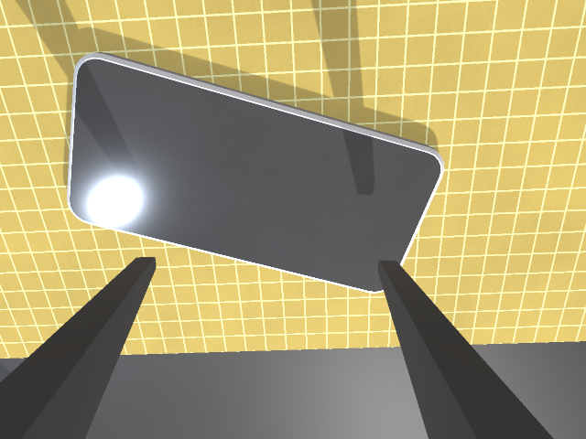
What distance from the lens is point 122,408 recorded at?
0.243 m

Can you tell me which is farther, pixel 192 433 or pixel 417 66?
pixel 192 433

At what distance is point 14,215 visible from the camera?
0.191 m

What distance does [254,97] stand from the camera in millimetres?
161

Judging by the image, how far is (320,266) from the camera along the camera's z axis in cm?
19.0

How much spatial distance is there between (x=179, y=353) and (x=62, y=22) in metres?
0.164

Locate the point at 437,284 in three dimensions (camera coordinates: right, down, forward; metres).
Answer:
(0.070, 0.032, 0.203)

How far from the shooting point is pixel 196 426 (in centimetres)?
24.9

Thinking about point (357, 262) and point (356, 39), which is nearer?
point (356, 39)

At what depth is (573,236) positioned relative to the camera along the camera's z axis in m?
0.191

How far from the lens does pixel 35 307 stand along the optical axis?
0.212m

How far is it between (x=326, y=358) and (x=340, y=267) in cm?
6.4

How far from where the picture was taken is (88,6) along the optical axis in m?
0.155

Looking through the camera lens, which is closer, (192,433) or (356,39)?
(356,39)

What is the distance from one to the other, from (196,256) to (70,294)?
0.227ft

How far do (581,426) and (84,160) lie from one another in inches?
11.92

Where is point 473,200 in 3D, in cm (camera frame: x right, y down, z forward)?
(8.0, -0.8, 18.5)
